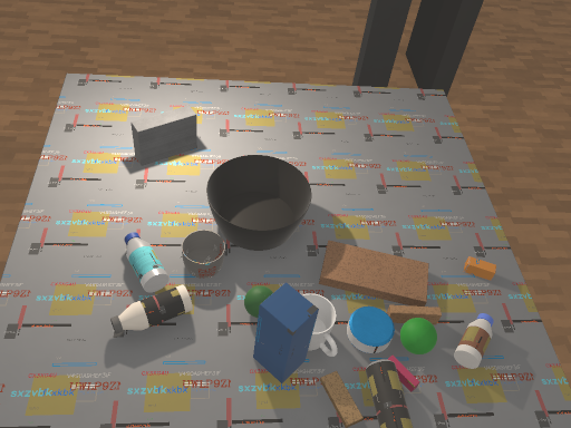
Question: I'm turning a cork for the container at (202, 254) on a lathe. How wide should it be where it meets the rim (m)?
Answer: 0.08 m

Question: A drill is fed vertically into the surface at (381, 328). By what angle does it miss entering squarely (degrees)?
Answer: 0°

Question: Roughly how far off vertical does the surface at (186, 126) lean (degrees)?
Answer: 0°

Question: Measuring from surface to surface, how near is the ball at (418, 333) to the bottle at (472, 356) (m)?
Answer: 0.04 m

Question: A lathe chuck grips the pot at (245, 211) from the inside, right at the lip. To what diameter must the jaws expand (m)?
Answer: 0.21 m

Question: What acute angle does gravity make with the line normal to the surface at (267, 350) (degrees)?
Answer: 90°

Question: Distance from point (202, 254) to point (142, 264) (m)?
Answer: 0.13 m

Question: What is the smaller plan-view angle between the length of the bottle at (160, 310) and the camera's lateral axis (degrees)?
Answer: 29°

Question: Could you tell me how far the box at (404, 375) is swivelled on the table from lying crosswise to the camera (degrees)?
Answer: 50°

